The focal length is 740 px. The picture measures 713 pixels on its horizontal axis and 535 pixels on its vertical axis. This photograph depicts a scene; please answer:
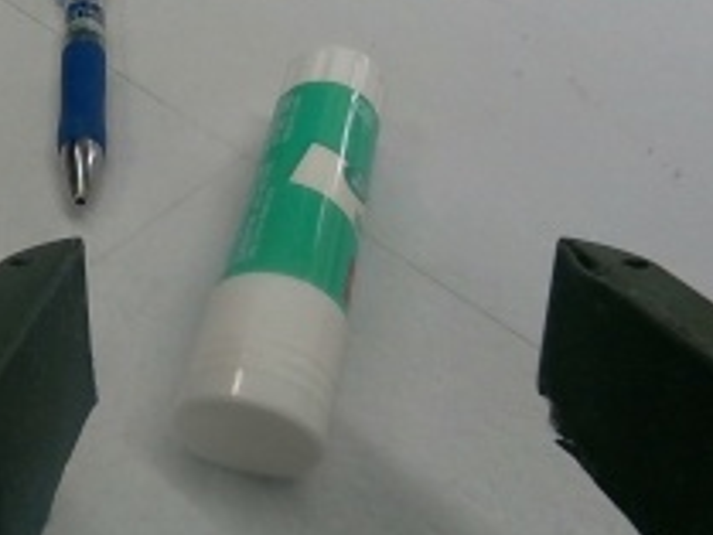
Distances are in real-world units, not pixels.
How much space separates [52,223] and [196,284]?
38 millimetres

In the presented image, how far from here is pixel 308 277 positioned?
0.129m

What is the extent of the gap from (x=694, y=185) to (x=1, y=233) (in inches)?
6.57

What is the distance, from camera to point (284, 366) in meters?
0.117

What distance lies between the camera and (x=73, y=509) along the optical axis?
122 millimetres

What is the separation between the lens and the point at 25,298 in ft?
0.251

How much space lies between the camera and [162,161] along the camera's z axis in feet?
0.578

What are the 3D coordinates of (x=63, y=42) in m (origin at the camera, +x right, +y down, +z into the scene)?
(-0.079, -0.061, 0.190)

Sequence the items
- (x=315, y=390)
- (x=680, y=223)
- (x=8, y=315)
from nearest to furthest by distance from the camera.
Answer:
(x=8, y=315) < (x=315, y=390) < (x=680, y=223)

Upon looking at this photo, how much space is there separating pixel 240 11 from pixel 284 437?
149mm

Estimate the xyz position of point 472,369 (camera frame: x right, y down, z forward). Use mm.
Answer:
(22, 20, 152)

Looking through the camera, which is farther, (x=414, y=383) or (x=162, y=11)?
(x=162, y=11)

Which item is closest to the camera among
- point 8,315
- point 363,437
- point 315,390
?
point 8,315

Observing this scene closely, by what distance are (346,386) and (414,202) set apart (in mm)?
54

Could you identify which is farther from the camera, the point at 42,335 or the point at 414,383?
the point at 414,383

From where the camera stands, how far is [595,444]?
0.094 metres

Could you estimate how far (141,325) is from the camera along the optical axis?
14.7cm

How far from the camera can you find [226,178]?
6.92 inches

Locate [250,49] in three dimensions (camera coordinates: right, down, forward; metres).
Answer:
(-0.031, -0.063, 0.210)

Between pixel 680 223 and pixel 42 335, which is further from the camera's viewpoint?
pixel 680 223

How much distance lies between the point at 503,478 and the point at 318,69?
3.69 inches

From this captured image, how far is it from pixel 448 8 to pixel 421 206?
0.286 feet

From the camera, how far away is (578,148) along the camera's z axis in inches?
7.84
